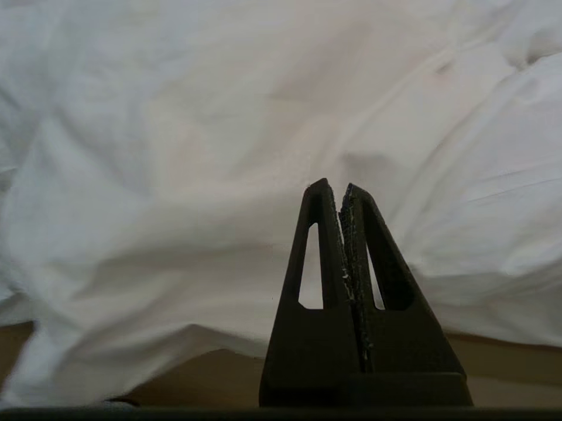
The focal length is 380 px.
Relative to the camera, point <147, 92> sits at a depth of 8.9 in.
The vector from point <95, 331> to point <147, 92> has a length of 5.3 in.
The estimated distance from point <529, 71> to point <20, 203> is 14.0 in.
